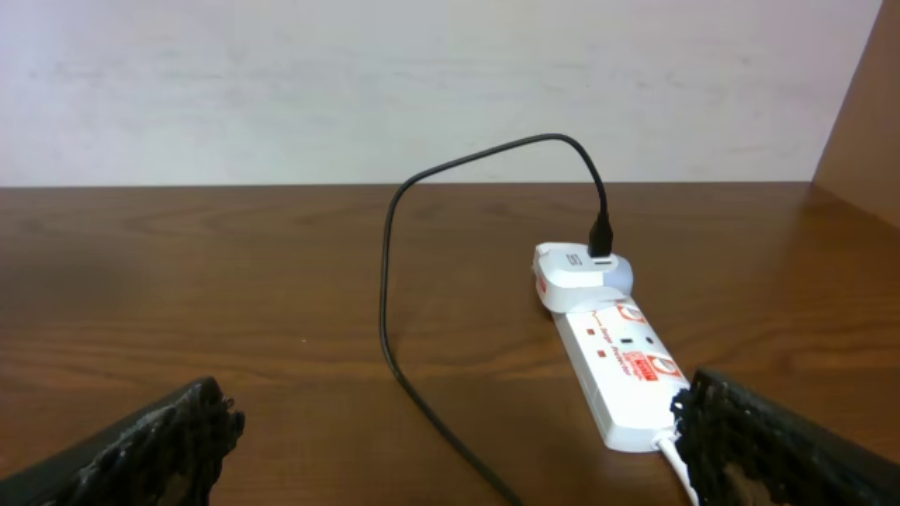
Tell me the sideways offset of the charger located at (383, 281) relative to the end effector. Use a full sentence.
I need to move sideways to line up with the charger located at (383, 281), and the move is 58 mm left.
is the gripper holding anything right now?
No, the fingers are wide apart with nothing gripped between them.
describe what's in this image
A white power strip with a white adapter and a black cable plugged into it sits on a brown wooden surface, with two dark gripper fingers at the lower edges.
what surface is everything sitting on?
A brown wood-grain surface, with a pale wall behind it.
